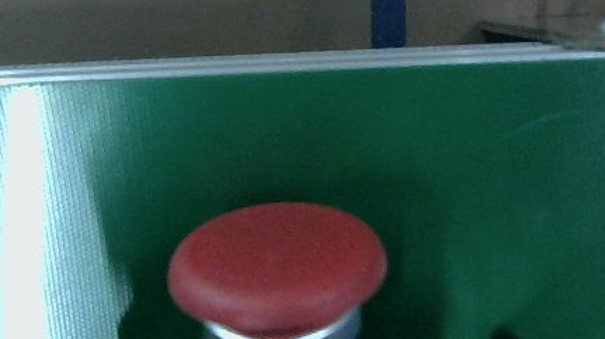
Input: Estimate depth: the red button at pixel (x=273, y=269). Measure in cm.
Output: I'd estimate 11.9 cm.
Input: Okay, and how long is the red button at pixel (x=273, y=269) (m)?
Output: 0.041 m.
